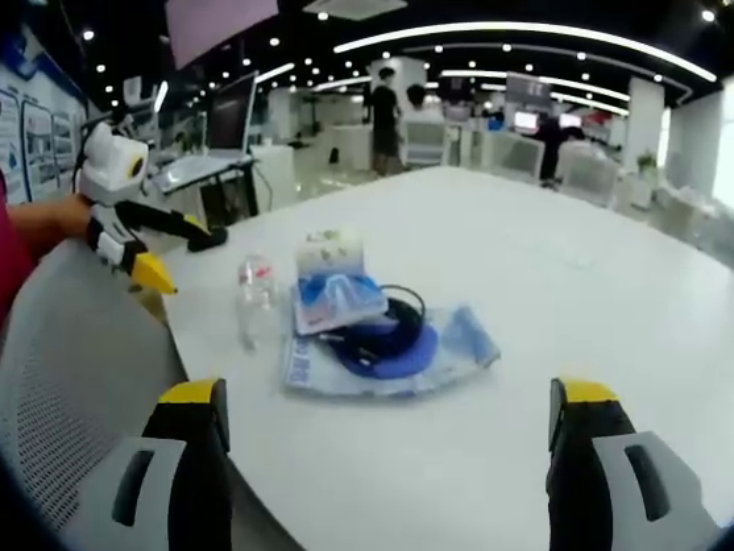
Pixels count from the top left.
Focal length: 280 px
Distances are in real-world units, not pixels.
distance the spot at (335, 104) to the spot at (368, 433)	5.75 m
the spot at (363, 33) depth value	3.57 m
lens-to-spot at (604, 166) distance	1.40 m
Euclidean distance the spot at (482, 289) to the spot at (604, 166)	2.04 m
